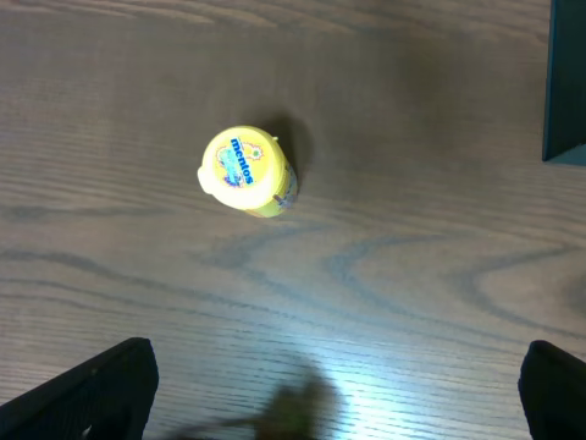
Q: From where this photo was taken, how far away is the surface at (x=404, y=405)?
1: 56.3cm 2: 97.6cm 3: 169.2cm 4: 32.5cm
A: 4
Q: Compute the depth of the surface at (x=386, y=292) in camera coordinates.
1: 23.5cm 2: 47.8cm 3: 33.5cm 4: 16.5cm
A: 3
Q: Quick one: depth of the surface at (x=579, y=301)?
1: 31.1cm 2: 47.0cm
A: 1
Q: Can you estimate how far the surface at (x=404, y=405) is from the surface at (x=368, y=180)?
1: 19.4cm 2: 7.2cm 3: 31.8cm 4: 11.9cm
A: 1
